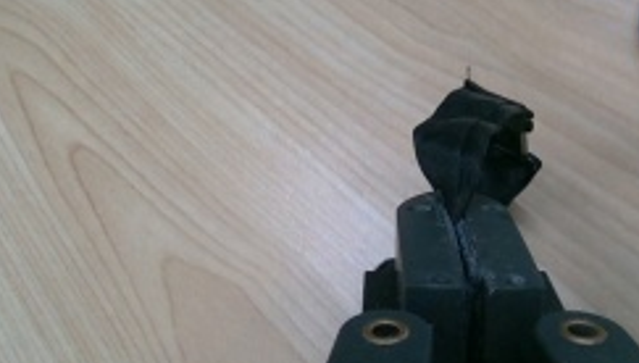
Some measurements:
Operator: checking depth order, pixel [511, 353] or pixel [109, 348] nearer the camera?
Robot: pixel [511, 353]
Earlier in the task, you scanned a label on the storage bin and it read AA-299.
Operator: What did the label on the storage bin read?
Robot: AA-299
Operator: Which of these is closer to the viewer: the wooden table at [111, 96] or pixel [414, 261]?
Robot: pixel [414, 261]
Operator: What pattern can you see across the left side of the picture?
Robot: Curved wood grain lines
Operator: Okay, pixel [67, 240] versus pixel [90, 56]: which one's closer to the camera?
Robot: pixel [67, 240]
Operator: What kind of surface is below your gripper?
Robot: It is a light-coloured, wood-look surface, like a tabletop.
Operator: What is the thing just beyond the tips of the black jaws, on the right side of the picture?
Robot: It is a crumpled, dark piece of what looks like fabric.
